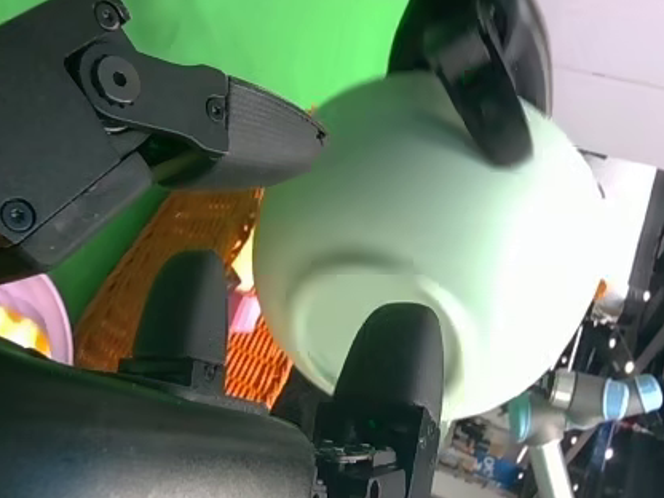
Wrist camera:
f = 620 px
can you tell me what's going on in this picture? black robot grippers are around an upturned pale green bowl, with a bright green surface and a cluttered room behind it.
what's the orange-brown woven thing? it looks like a wicker basket.
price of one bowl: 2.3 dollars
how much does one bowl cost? one bowl costs 2.3 dollars.
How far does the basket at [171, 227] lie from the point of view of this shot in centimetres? Depth: 46.3 cm.
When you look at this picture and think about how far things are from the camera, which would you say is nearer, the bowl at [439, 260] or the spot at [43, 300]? Should be the bowl.
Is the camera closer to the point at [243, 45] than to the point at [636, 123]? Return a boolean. true
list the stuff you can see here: there are black gripper fingers, a pale green bowl, a woven basket, part of a pink dish, a green surface and a jointed robot arm in the background.
